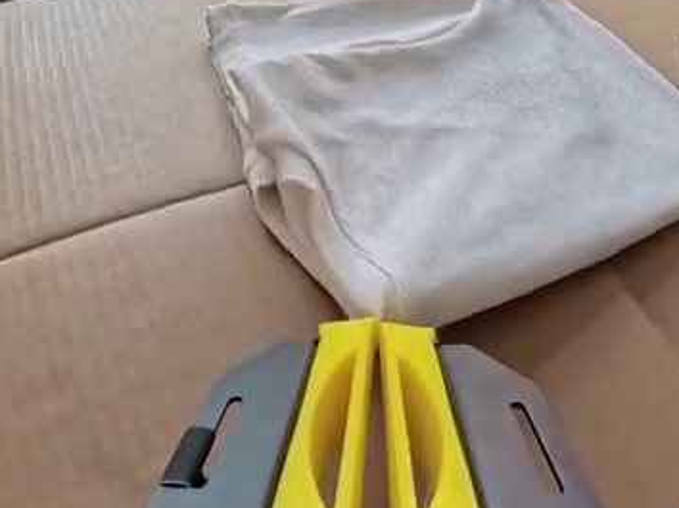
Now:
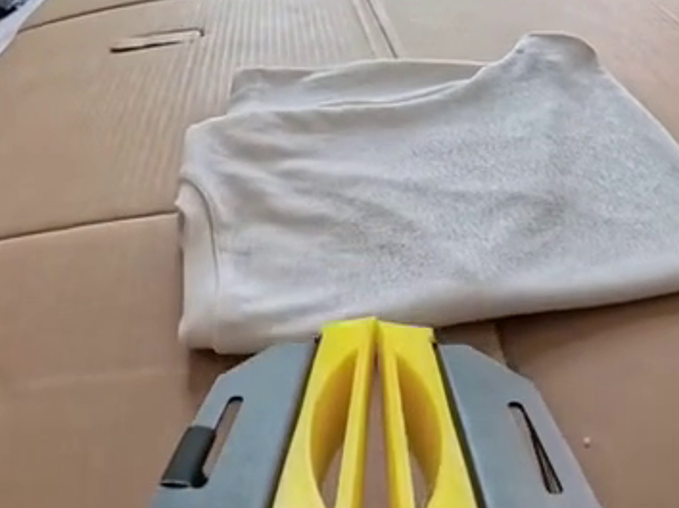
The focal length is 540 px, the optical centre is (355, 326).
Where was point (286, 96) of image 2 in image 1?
[285, 36]
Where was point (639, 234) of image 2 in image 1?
[671, 161]
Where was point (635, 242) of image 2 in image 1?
[672, 169]
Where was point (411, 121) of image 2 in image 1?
[441, 59]
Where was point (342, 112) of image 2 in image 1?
[375, 51]
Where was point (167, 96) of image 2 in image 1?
[115, 44]
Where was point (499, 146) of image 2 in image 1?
[534, 83]
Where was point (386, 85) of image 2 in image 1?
[385, 19]
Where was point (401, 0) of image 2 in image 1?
out of view
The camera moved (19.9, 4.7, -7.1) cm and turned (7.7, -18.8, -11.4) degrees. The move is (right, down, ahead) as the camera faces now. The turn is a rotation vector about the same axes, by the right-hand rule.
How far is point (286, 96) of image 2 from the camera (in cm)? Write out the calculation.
In image 1: (285, 36)
Lens distortion: too large to triangulate
Depth by eye: about 52.2 cm
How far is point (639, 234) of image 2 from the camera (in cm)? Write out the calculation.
In image 1: (671, 161)
Lens distortion: too large to triangulate
Depth by eye: about 38.8 cm
